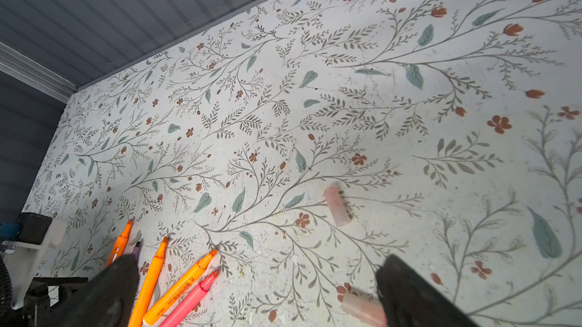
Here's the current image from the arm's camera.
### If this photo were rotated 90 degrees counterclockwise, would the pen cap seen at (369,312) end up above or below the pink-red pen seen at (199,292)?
above

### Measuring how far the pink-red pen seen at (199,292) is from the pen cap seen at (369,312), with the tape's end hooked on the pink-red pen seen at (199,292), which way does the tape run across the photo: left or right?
right

